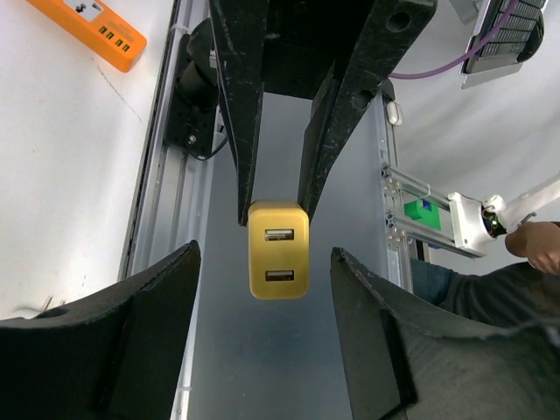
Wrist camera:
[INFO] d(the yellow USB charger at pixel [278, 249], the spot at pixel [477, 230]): 87.5 centimeters
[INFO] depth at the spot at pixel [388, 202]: 77.4 centimeters
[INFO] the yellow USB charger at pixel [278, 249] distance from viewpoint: 14.5 centimeters
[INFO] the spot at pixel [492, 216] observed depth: 86.1 centimeters
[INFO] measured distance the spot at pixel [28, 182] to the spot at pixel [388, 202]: 66.1 centimeters
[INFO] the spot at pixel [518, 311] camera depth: 83.2 centimeters
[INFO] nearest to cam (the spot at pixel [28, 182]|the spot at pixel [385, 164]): the spot at pixel [28, 182]
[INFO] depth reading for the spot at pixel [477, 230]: 86.0 centimeters
